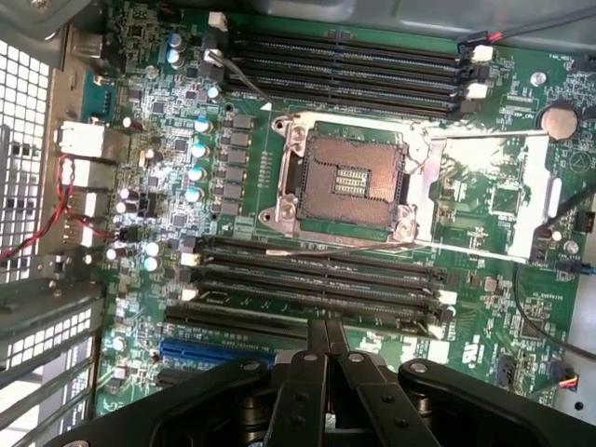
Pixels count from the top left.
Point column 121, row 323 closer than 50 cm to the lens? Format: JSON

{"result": true}

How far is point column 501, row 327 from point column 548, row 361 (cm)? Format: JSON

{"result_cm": 3.5}

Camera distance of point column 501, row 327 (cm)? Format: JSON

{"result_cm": 22.0}

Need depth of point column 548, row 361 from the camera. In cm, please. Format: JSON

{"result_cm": 22.0}

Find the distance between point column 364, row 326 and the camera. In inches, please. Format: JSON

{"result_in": 8.5}

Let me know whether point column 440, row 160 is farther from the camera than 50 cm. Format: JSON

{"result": false}

